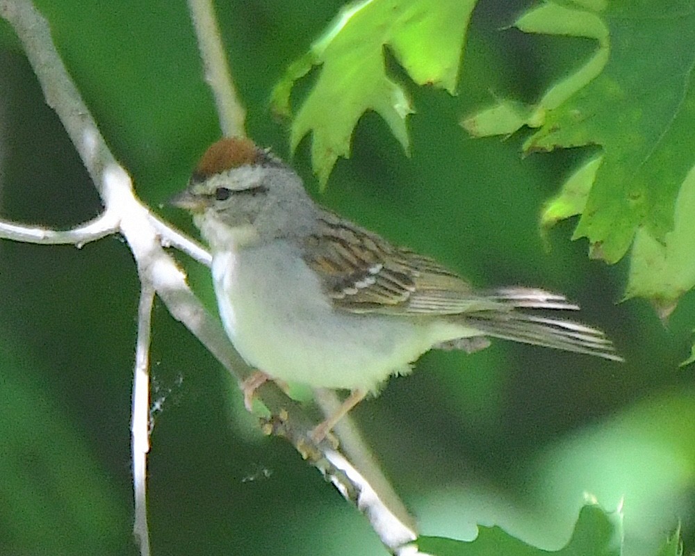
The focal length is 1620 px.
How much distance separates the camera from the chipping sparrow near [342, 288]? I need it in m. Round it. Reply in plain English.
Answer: The distance from the camera to the chipping sparrow near [342, 288] is 0.44 m.
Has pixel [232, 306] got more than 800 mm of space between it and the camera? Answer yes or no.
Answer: No
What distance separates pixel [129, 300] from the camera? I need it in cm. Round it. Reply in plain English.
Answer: Seen from the camera, pixel [129, 300] lies at a depth of 50 cm.
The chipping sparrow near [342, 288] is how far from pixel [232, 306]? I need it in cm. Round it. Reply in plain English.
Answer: The distance of pixel [232, 306] from the chipping sparrow near [342, 288] is about 4 cm.
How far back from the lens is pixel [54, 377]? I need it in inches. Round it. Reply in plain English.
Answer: Pixel [54, 377] is at a depth of 20 in.
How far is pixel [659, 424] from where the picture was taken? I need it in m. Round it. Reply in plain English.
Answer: Along the camera's viewing axis, pixel [659, 424] is 0.51 m out.
